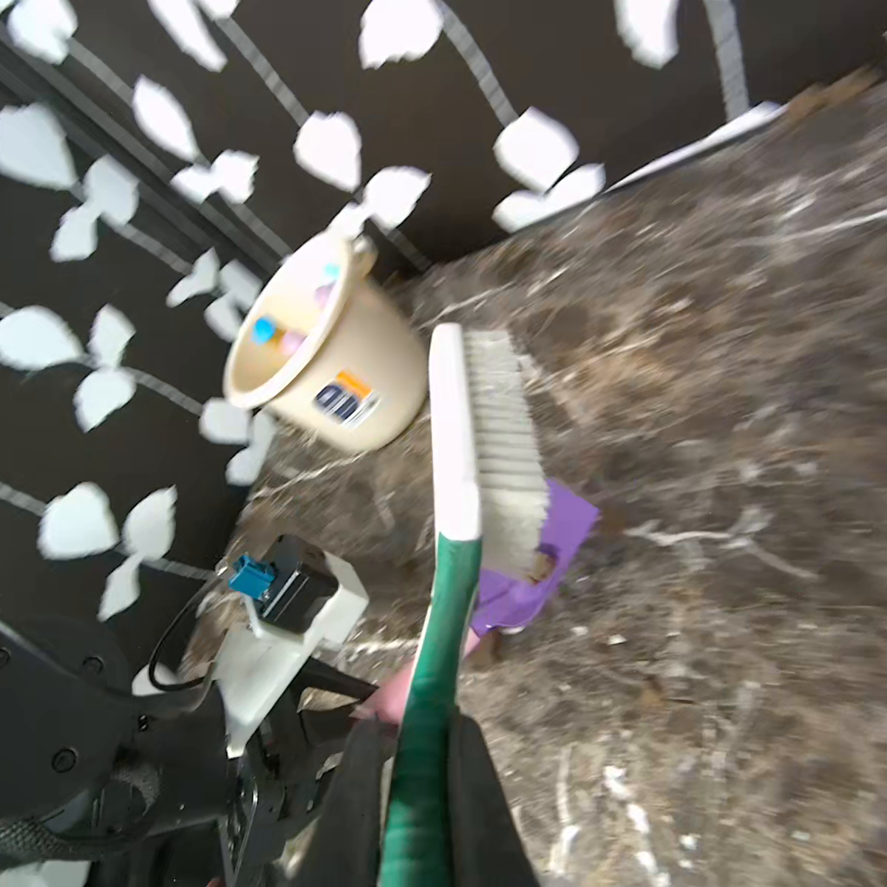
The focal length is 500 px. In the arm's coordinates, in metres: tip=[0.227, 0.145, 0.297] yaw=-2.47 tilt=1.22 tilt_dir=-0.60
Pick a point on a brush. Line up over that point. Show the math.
Brush: at (454, 460)
Where the gripper would land: (410, 739)
Offset right in the image ≈ 0.011 m
Offset up in the image ≈ 0.060 m
Image right, in the arm's axes = (cos(yaw), sin(yaw)) = (cos(-2.47), sin(-2.47)) = (-0.783, -0.622)
Image up, in the arm's axes = (-sin(yaw), cos(yaw)) = (0.622, -0.783)
Move = offset right · image right + offset up · image up = 0.011 · (-0.783, -0.622) + 0.060 · (0.622, -0.783) = (0.029, -0.054) m
New position = tip + move = (0.227, 0.145) + (0.029, -0.054) = (0.256, 0.091) m
Distance to move = √(0.029² + (-0.054)²) = 0.061 m
Lined up to begin with (within 0.02 m)? 0.061 ≥ 0.02, so no
